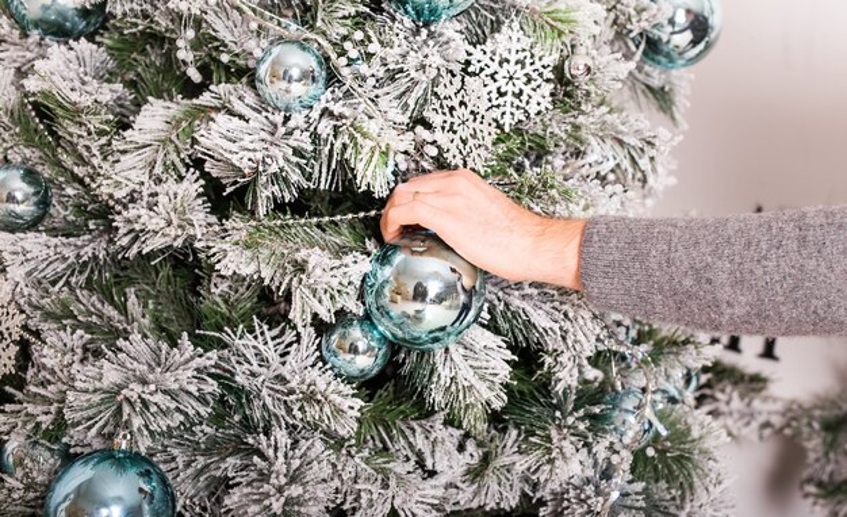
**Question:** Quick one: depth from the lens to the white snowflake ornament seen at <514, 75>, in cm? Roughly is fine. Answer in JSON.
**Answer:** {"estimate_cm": 121}

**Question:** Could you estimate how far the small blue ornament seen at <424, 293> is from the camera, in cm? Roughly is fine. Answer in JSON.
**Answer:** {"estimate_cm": 115}

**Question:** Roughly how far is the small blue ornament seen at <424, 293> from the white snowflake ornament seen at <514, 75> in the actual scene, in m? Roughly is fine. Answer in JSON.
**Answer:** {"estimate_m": 0.22}

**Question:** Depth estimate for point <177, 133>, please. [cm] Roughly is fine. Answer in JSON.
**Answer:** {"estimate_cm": 117}

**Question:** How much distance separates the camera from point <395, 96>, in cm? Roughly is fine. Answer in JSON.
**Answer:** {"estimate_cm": 119}

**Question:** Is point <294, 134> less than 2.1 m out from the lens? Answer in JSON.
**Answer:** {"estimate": true}

